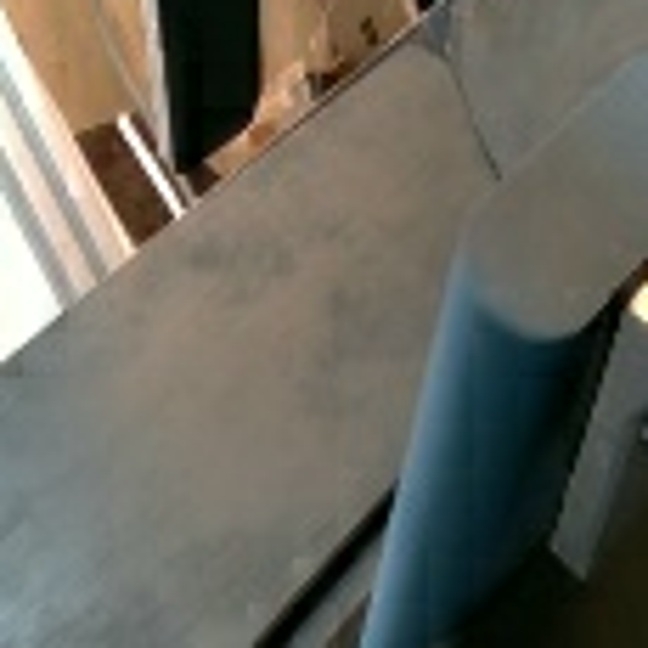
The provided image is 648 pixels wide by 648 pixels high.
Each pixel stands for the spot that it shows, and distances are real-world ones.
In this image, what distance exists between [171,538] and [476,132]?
29.3 centimetres

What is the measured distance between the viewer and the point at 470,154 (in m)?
0.57

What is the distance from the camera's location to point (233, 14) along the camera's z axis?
142mm

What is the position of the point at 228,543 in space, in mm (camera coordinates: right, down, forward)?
(-44, 76, 400)

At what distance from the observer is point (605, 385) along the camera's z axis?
108mm

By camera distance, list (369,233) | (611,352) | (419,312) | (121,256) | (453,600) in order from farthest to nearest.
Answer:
(121,256)
(369,233)
(419,312)
(453,600)
(611,352)

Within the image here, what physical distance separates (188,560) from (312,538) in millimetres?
57

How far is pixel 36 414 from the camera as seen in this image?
1.471ft

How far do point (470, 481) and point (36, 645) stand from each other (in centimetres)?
29.5

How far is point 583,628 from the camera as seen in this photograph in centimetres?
16.4

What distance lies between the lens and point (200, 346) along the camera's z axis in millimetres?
473

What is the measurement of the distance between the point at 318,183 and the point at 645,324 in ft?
1.49

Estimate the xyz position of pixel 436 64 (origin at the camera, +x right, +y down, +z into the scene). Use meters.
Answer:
(0.077, -0.131, 0.624)

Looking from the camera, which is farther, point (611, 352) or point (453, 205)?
point (453, 205)

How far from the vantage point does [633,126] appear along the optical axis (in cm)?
12.2

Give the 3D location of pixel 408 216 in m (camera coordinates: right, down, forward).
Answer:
(0.050, -0.046, 0.532)

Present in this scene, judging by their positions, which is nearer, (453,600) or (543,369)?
(543,369)

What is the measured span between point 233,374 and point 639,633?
0.31 meters

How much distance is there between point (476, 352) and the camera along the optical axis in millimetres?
115

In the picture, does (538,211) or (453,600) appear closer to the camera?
(538,211)

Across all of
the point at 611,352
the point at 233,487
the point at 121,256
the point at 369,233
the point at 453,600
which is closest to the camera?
the point at 611,352

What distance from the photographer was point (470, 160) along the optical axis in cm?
56.3

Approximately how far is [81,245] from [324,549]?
0.840 feet
